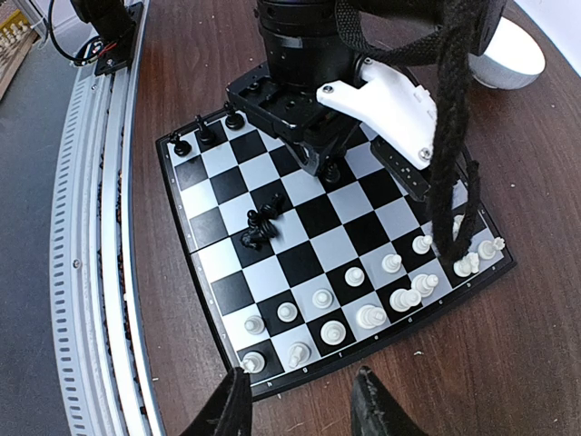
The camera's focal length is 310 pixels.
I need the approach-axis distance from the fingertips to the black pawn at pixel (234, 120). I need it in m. 0.255 m along the approach axis.
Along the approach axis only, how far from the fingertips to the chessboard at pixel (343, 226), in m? I'd say 0.176 m.
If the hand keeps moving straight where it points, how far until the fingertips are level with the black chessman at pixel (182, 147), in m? Close to 0.240 m.
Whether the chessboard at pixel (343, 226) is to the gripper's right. yep
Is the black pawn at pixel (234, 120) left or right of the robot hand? From what I can see, left.
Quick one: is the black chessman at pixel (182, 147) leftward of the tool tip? yep
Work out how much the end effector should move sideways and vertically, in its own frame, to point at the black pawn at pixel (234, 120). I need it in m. In the end effector's frame, pointing the fingers straight at the black pawn at pixel (234, 120) calls for a shift of 0.065 m left and 0.055 m up.
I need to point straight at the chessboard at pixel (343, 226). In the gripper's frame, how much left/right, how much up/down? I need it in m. The gripper should go 0.039 m right and 0.028 m down.
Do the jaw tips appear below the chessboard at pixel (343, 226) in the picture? Yep.
